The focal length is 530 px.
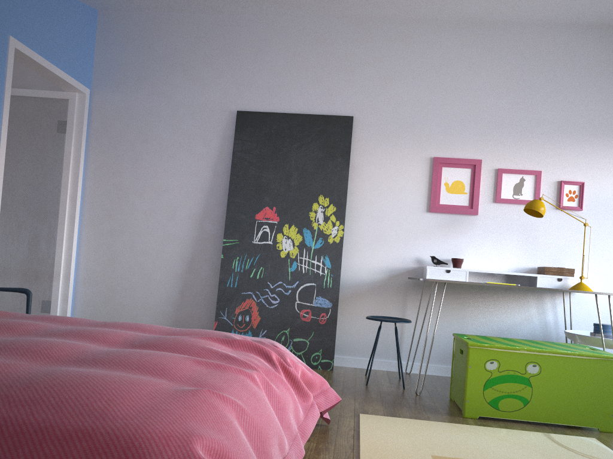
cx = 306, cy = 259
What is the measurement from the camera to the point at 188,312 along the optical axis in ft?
14.4

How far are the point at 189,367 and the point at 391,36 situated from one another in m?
3.63

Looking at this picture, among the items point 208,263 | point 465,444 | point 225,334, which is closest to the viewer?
point 225,334

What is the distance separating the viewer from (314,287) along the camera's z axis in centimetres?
412

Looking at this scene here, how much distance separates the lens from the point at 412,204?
4.23 m

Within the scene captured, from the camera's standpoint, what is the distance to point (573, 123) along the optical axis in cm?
412

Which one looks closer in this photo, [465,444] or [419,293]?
[465,444]

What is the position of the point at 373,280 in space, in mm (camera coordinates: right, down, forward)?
(534, 176, 4244)

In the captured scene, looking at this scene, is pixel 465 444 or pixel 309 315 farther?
pixel 309 315

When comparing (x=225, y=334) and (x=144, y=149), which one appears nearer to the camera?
(x=225, y=334)

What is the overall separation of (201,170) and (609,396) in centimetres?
329

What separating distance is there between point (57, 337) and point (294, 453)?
87 centimetres

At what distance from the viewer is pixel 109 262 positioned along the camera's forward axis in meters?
4.46

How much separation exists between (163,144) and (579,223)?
3398mm

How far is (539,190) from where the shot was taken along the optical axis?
4.12 m

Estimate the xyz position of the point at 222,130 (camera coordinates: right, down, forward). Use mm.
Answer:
(-698, -1064, 4398)

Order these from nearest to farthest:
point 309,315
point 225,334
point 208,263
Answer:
point 225,334
point 309,315
point 208,263

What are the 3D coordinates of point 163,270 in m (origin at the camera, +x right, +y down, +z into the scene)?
(-1.19, 0.10, 4.41)

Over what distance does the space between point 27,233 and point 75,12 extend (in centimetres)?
182

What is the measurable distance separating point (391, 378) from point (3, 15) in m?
3.59

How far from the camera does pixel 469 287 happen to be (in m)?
4.17

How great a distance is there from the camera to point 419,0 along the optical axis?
3.71m

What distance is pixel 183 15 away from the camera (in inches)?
175
